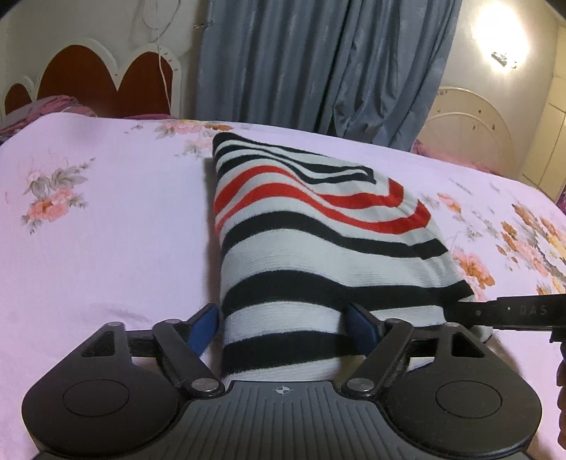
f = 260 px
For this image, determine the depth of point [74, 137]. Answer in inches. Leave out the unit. 10.3
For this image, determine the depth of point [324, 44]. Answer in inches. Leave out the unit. 44.7
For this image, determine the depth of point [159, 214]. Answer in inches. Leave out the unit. 7.6
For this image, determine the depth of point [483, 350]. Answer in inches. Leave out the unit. 2.5
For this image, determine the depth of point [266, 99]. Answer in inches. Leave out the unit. 51.4
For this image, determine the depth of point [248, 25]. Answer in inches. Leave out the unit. 39.8
